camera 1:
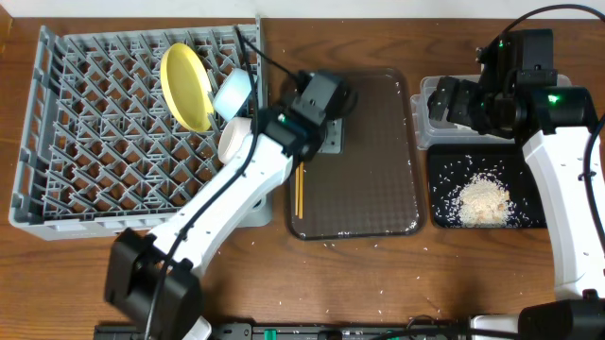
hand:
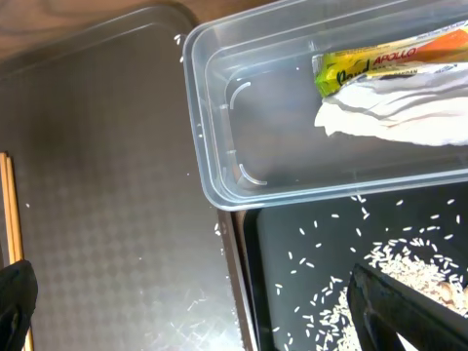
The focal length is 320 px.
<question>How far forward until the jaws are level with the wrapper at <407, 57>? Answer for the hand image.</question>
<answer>20.3 centimeters</answer>
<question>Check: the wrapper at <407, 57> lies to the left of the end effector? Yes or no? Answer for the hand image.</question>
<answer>no</answer>
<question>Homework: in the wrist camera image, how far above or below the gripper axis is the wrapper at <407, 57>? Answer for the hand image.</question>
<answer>5.2 centimeters up</answer>
